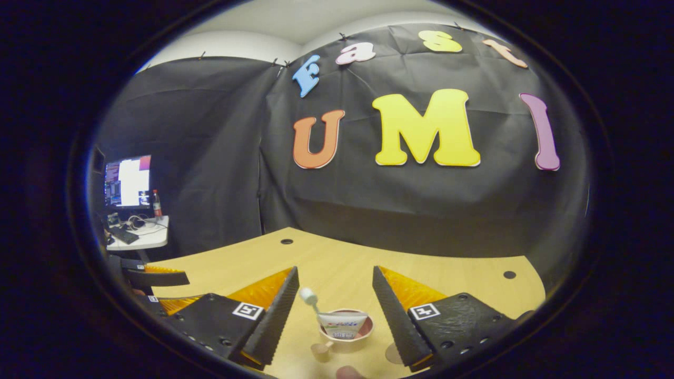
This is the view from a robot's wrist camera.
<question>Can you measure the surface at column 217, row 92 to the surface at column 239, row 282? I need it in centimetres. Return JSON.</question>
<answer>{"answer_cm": 138.1}</answer>
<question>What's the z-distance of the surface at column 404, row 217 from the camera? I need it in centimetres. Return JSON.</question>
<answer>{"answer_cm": 53.7}</answer>
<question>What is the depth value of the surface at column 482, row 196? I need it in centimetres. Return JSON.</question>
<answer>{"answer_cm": 38.1}</answer>
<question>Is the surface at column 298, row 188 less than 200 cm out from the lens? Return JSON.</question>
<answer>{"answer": true}</answer>
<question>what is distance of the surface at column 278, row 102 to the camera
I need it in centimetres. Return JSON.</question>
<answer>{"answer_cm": 101.5}</answer>
